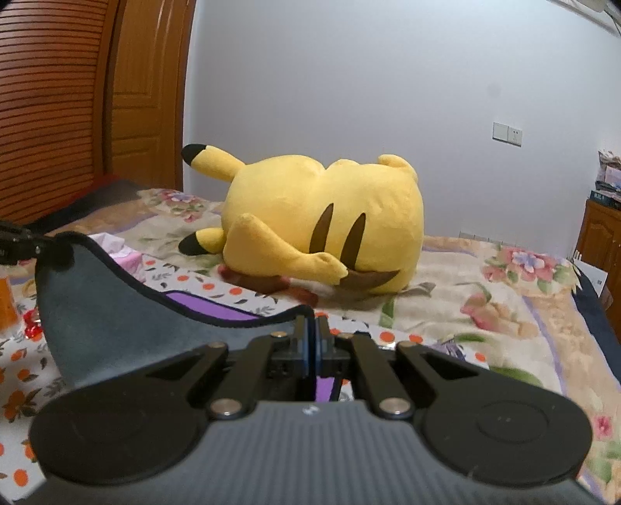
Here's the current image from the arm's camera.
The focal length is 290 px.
Operator: From the spot seen at <117, 311>, how far is point <389, 114>? A rough figure will do. Write numbers in words.
Robot: one hundred forty-eight centimetres
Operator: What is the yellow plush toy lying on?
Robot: The bed
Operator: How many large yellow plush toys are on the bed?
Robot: Just one
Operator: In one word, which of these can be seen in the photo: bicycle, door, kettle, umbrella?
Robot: Door
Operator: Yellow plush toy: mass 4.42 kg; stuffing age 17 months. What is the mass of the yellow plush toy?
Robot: The yellow plush toy has a mass of 4.42 kg.
